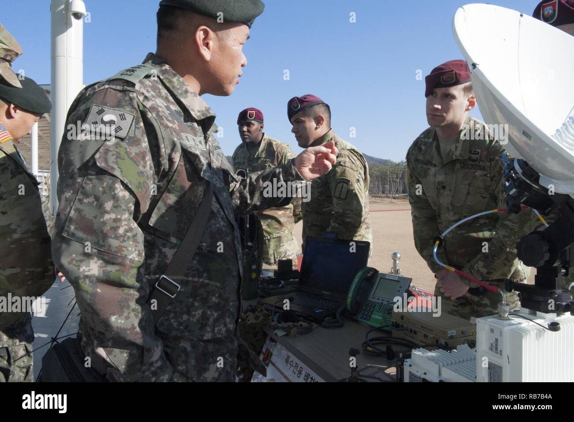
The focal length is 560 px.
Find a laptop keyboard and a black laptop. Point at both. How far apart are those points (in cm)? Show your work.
Laptop keyboard: at (315, 302), depth: about 222.3 cm
Black laptop: at (323, 277), depth: about 231.2 cm
Offset across the image: about 9.5 cm
Depth offset = 231.2 - 222.3 = 8.9 cm
Straight-line distance = sqrt(offset across the image^2 + depth offset^2) = sqrt(9.5^2 + 8.9^2) = 13.0 cm
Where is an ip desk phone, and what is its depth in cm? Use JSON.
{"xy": [375, 295], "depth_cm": 206.0}
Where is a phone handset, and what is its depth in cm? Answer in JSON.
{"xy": [360, 289], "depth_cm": 209.1}
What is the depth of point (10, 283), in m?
1.871
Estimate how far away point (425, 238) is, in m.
2.549
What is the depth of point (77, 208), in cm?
127.6
